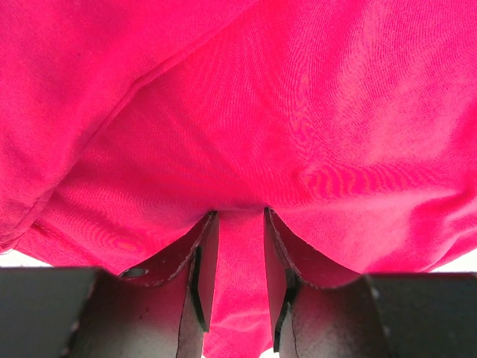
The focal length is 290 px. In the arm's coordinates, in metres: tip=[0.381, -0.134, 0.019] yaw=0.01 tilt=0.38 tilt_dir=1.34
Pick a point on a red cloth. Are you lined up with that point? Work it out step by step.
Red cloth: pixel (151, 115)
Where the gripper would land: (238, 212)
Error right in the picture ≈ -0.035 m
Error up in the picture ≈ 0.053 m
Picture right, in the arm's axes = (cos(yaw), sin(yaw)) = (cos(0.01), sin(0.01)) = (1.000, 0.010)
Picture up, in the arm's axes = (-sin(yaw), cos(yaw)) = (-0.010, 1.000)
Move = error right × picture right + error up × picture up = -0.035 × (1.000, 0.010) + 0.053 × (-0.010, 1.000) = (-0.036, 0.053) m
Goal = tip + move = (0.381, -0.134) + (-0.036, 0.053) = (0.345, -0.081) m
Distance to move = √((-0.036)² + 0.053²) = 0.064 m
Lined up (within 0.02 m)? 0.064 ≥ 0.02, so no
